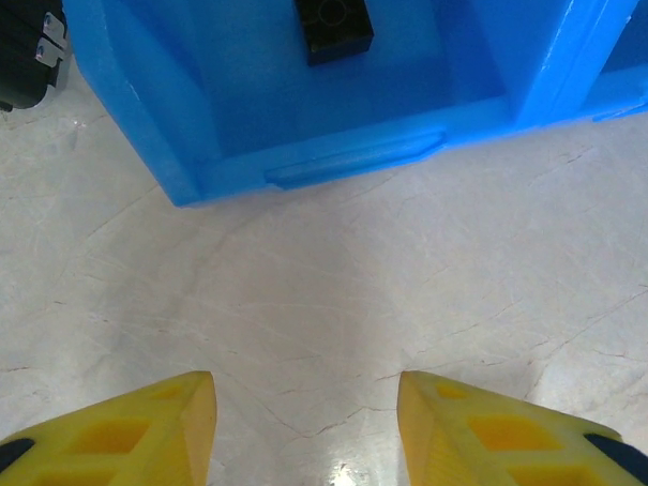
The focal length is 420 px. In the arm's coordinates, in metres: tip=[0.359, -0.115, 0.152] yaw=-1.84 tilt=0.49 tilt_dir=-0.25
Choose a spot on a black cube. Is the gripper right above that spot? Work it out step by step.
Black cube: at (332, 17)
Where the gripper would land: (306, 309)
Error right in the image ≈ 0.013 m
Error up in the image ≈ 0.142 m
Image right, in the arm's axes = (cos(yaw), sin(yaw)) = (cos(-1.84), sin(-1.84)) = (-0.266, -0.964)
Image up, in the arm's axes = (-sin(yaw), cos(yaw)) = (0.964, -0.266)
Move = error right * image right + error up * image up = 0.013 * (-0.266, -0.964) + 0.142 * (0.964, -0.266) = (0.133, -0.050) m
Goal = tip + move = (0.359, -0.115) + (0.133, -0.050) = (0.492, -0.165) m
Distance to move = sqrt(0.133^2 + (-0.050)^2) = 0.142 m
Lined up (within 0.02 m)? 0.142 >= 0.02, so no
